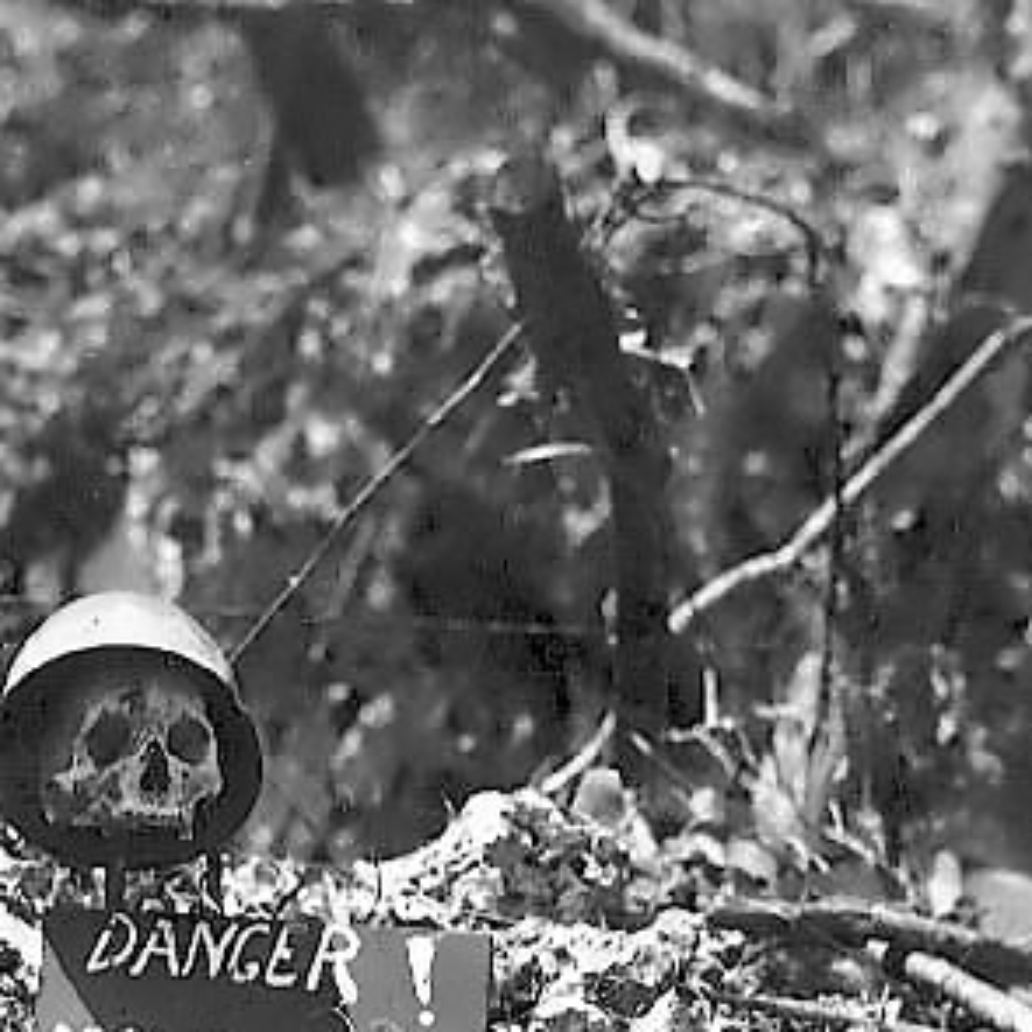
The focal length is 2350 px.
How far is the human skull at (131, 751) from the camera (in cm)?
151.3
